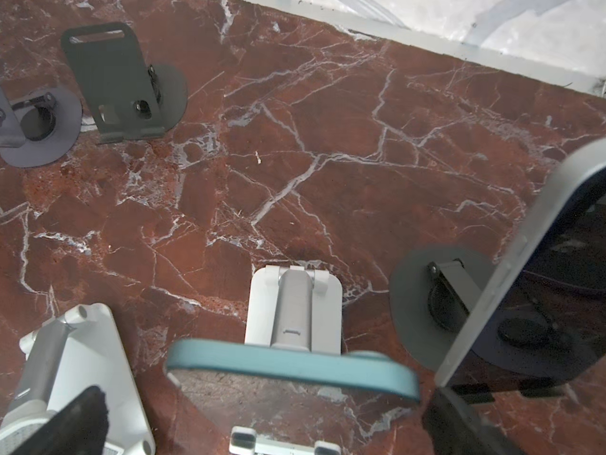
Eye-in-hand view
Distance from the fingertips to the empty white stand at pixel <83, 376>: 7 inches.
The gripper's remaining advance to be level with the white phone stand at pixel <292, 317> is 3 inches.
In the gripper's forward direction, the gap from the tips to the grey round-based stand at pixel <414, 306> measures 5 inches.
